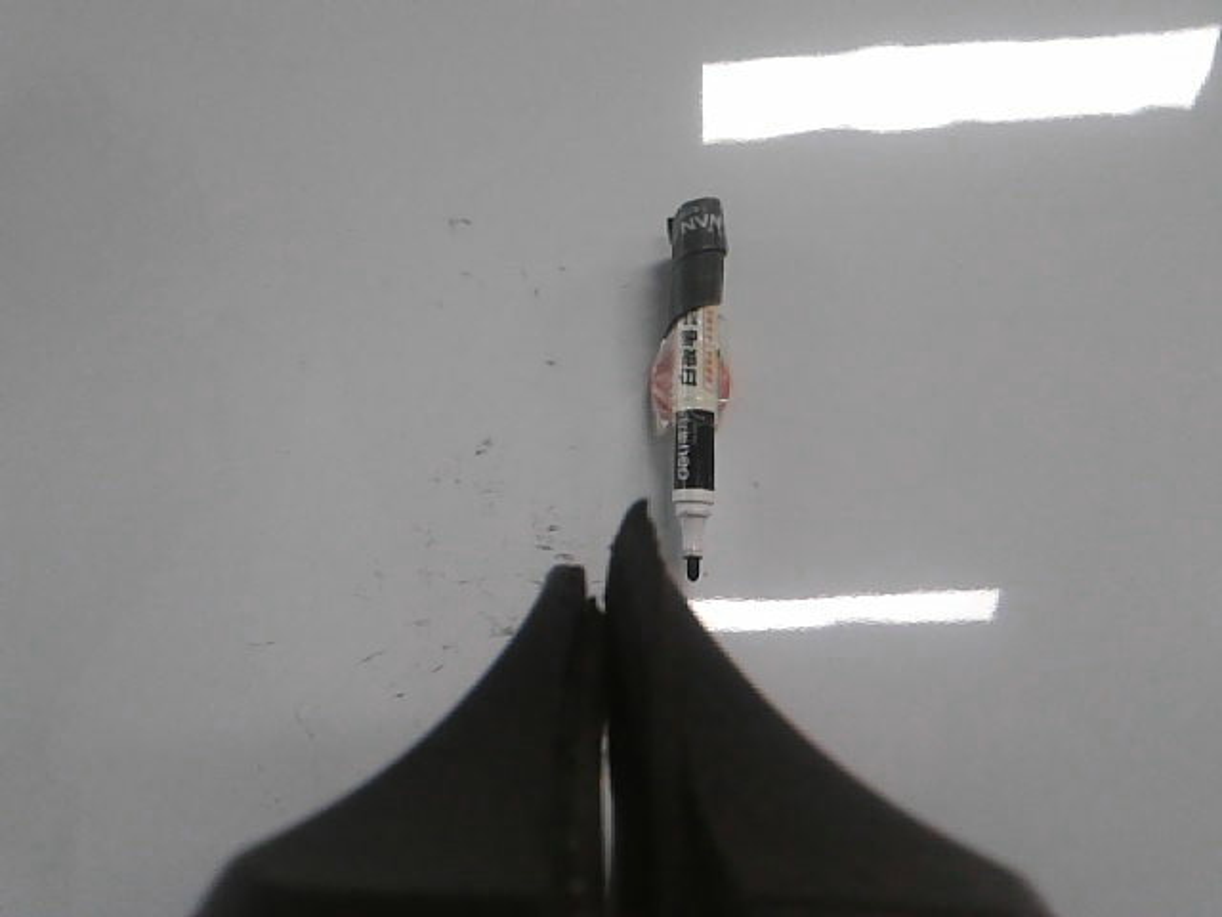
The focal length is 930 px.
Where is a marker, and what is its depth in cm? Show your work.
Pixel: (697, 228)
Endpoints: (693, 201), (698, 572)
Size in the image = √((698 - 693)² + (572 - 201)²) = 371 px
True size ≈ 13.3 cm
Distance from the camera = focal length × true size / size in the image = 930 × 13.3 / 371 = 33.3 cm
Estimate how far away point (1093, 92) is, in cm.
38.2
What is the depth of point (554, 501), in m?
0.34
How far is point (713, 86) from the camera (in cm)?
38.5
